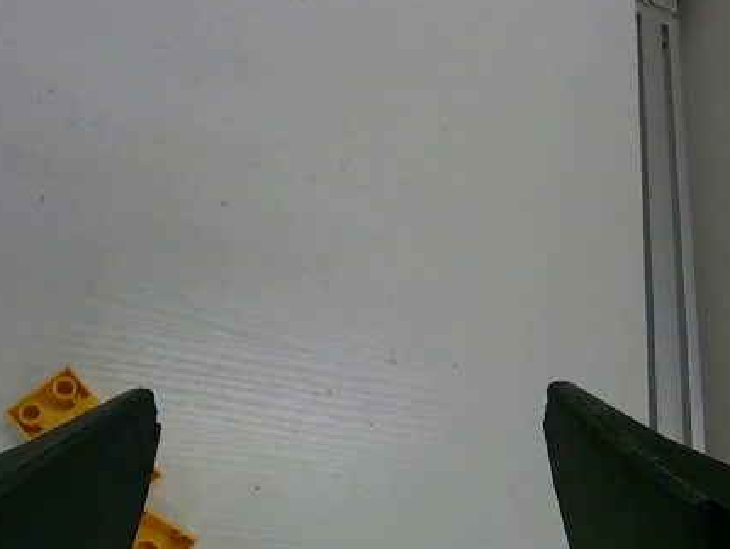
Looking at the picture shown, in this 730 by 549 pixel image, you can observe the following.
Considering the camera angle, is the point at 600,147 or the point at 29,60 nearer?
the point at 29,60

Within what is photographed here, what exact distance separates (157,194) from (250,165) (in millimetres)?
54

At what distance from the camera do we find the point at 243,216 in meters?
0.360

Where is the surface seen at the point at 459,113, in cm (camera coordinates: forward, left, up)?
(44.1, -6.1, 10.4)

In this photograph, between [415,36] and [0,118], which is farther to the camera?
[415,36]

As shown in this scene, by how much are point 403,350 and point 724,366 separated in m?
0.257

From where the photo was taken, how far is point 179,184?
0.353 metres

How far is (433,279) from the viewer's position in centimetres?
39.0

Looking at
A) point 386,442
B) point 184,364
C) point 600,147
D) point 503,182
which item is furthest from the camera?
point 600,147

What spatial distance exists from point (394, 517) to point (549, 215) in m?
0.221

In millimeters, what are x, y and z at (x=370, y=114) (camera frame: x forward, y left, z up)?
(414, -4, 97)

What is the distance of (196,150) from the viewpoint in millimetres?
363

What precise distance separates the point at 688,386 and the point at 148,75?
39.6 cm

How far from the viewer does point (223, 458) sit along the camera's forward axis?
31.3 cm

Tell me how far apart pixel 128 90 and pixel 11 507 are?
310 mm

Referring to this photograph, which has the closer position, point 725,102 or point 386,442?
point 386,442

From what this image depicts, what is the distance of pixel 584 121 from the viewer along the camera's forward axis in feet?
1.588

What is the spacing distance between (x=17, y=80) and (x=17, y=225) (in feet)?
0.255

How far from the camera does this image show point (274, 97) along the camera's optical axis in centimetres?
39.2

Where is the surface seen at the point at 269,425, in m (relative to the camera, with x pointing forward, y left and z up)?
(0.326, 0.047, -0.074)

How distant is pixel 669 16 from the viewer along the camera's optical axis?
588 mm

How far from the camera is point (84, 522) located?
0.110m

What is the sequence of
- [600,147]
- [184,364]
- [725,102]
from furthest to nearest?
[725,102]
[600,147]
[184,364]
